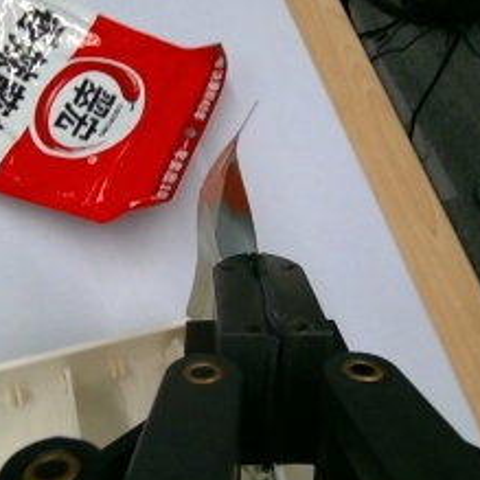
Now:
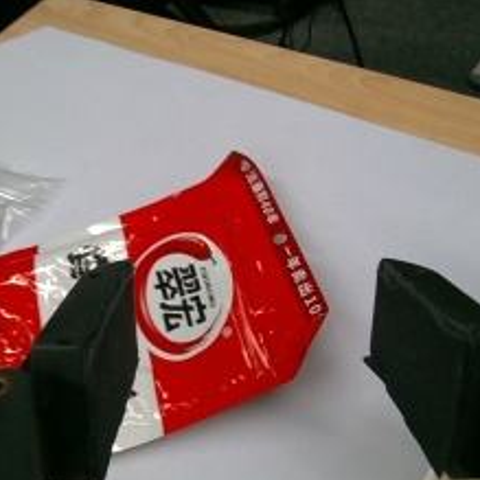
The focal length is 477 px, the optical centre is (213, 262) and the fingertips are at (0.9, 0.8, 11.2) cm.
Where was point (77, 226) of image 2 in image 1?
out of view
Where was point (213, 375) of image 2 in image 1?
[55, 179]
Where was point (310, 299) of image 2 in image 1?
[166, 185]
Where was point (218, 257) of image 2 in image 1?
[137, 108]
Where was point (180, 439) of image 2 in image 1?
out of view
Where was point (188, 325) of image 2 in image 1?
[72, 133]
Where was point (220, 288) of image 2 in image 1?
[117, 129]
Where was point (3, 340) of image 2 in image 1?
out of view
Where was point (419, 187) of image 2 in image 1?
[321, 191]
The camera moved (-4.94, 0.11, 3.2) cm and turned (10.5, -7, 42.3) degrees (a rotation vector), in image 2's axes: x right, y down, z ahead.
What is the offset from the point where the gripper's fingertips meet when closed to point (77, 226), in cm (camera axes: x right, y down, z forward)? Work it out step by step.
In image 1: out of view, so can't triangulate
Depth by eye: about 33.6 cm
Right of the camera = (x - centre x) * depth / focal length = (77 - 213) * 33.6 / 477 = -9.6 cm
Down from the camera = (y - centre y) * depth / focal length = (226 - 262) * 33.6 / 477 = -2.5 cm
From the fingertips = (right, down, depth) - fingertips = (-9.6, -2.5, 33.6) - (0.9, 0.8, 11.2) = (-10.5, -3.3, 22.4) cm
Is that point where the fingertips would close? no
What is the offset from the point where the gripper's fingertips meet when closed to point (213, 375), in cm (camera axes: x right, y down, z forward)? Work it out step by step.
In image 1: (55, 179)
Lens distortion: small
Without the rotation = (55, 179) rotated by (-10.5, 7, -42.3) degrees = (128, 365)
Shift in x = 128 - 213 = -85 px
Pixels from centre = 128 - 213 = -85 px
Depth = (focal length * move right - pixels from centre * move ahead) / shift = (477 * (-4.94) - (-85) * 3.2) / (-85) = (-2356.38 - (-272)) / (-85) = -2084.38 / (-85) = 24.5 cm
Right of the camera = (x - centre x) * depth / focal length = (213 - 213) * 24.5 / 477 = 0.0 cm
Down from the camera = (y - centre y) * depth / focal length = (375 - 262) * 24.5 / 477 = 5.8 cm
From the fingertips = (right, down, depth) - fingertips = (0.0, 5.8, 24.5) - (0.9, 0.8, 11.2) = (-0.9, 5.0, 13.3) cm
Is that point where the fingertips would close? no
